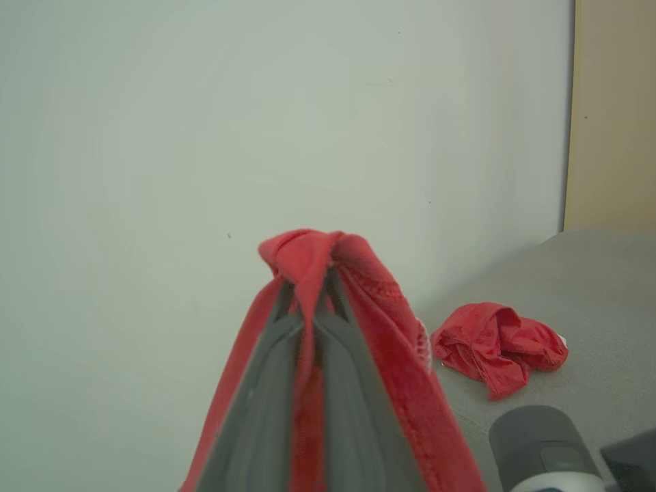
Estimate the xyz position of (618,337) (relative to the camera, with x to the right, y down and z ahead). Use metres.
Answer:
(0.497, 0.156, 0.564)

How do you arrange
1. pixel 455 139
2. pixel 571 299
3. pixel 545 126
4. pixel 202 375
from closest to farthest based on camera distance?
pixel 202 375 → pixel 571 299 → pixel 455 139 → pixel 545 126

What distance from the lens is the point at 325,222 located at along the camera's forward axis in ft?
2.328

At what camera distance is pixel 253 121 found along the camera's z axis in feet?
1.923

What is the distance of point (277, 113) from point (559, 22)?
119.4cm

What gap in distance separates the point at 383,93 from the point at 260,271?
0.483 meters

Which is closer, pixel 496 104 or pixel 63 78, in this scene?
pixel 63 78

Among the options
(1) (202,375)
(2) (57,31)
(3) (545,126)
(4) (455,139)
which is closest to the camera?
(2) (57,31)

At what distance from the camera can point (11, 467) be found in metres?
0.410

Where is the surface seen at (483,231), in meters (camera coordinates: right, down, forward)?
(0.500, -0.045, 1.087)

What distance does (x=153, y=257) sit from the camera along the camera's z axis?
1.668 ft

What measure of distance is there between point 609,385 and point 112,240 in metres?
0.756

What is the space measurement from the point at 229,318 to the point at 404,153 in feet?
1.851

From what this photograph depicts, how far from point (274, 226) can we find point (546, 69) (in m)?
1.182

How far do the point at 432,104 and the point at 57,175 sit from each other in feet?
2.673

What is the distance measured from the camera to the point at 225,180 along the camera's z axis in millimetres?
568

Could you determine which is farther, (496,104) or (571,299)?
(496,104)

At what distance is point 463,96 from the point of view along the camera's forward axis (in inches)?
36.63

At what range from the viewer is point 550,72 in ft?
3.969

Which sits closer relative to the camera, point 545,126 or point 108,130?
point 108,130

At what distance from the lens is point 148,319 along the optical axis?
20.19 inches

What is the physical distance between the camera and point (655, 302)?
636 mm

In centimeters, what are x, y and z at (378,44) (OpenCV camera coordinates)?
(11.0, -43.4, 72.4)
